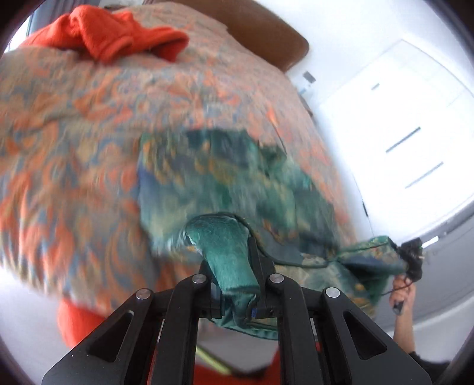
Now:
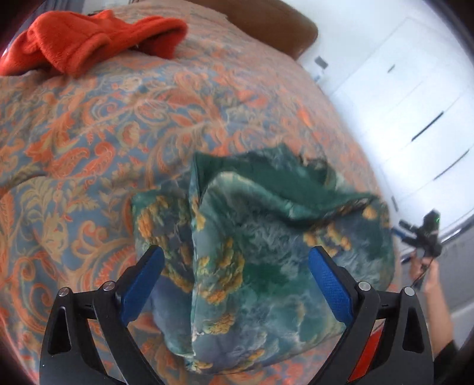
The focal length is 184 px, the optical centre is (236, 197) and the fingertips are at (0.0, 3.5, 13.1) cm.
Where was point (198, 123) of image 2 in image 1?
[185, 108]
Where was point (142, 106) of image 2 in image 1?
[152, 92]
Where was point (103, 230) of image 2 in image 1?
[120, 149]
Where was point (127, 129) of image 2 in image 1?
[141, 103]
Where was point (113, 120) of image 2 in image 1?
[133, 97]
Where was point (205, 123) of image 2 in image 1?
[190, 109]
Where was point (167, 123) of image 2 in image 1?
[166, 104]
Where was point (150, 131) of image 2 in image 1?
[155, 106]
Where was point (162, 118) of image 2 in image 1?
[163, 101]
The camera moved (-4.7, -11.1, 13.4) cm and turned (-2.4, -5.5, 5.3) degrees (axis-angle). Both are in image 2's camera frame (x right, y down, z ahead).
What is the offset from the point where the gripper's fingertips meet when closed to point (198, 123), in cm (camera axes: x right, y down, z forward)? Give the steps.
Match in image 1: (185, 108)
Lens distortion: too large to triangulate
Estimated depth ≈ 29.7 cm
Right of the camera ≈ -6.6 cm
Down from the camera ≈ -12.9 cm
Offset = (right, down, depth) − fingertips = (-6.6, -12.9, 29.7) − (0.0, 3.5, 13.1) = (-6.6, -16.4, 16.6) cm
If I closed now, would that point be between the fingertips? no
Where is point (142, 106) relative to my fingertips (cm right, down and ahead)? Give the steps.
Match in image 1: (152, 92)
Lens distortion: too large to triangulate
Estimated depth ≈ 24.5 cm
Right of the camera ≈ -15.2 cm
Down from the camera ≈ -14.7 cm
Offset = (right, down, depth) − fingertips = (-15.2, -14.7, 24.5) − (0.0, 3.5, 13.1) = (-15.2, -18.2, 11.4) cm
If I closed now, would that point be between the fingertips? no
